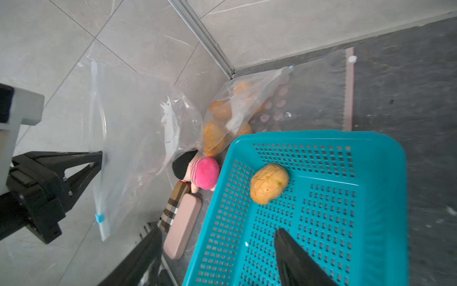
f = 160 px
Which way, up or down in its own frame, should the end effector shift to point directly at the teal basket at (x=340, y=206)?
It's down.
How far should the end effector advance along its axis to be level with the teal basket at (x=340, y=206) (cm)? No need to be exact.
Still 14 cm.
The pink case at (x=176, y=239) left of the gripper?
Yep
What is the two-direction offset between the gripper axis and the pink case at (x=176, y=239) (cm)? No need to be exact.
Move 13 cm left and 35 cm down.
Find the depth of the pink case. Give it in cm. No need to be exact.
Maybe 46 cm.
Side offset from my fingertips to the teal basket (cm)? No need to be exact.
Maybe 20 cm right.
